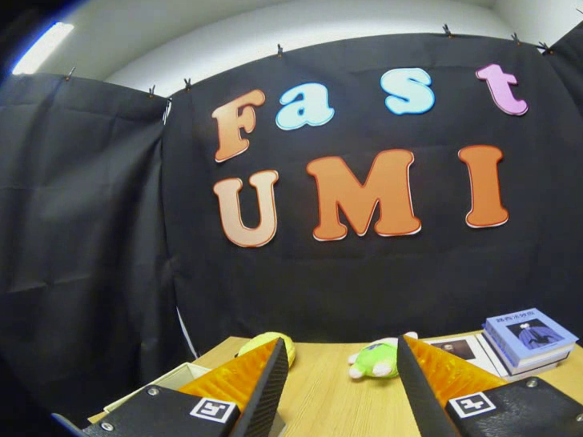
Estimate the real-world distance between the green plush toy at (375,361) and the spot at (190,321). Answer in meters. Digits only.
0.942
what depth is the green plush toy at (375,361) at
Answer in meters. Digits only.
0.476
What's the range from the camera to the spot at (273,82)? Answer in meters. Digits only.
1.034
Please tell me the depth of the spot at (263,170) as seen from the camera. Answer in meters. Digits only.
1.001
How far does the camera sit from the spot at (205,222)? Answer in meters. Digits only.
1.109
